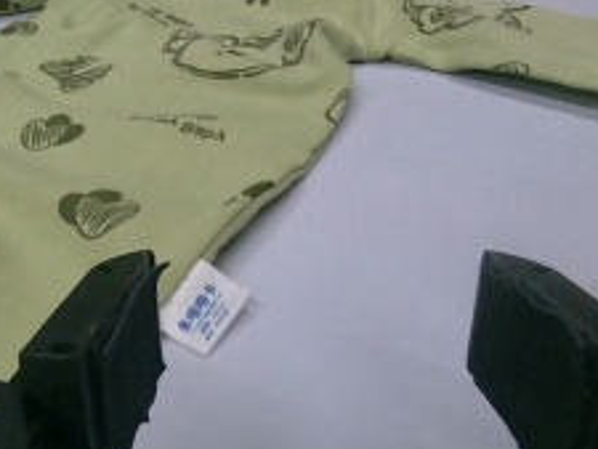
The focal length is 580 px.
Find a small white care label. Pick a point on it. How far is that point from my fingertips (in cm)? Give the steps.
Where the fingertips would meet: at (315, 310), depth ≈ 11.2 cm
Small white care label: at (205, 306), depth ≈ 17.9 cm
Ahead = object depth − fingertip depth = 17.9 − 11.2 = 6.7 cm
Right of the fingertips ≈ -2.9 cm
Down from the fingertips ≈ 0.3 cm
Total distance = √(ahead² + right² + down²) = √(6.7² + (-2.9)² + 0.3²) = 7.3 cm
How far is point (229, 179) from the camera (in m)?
0.221
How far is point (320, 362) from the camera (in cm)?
16.6
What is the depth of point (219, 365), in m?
0.168
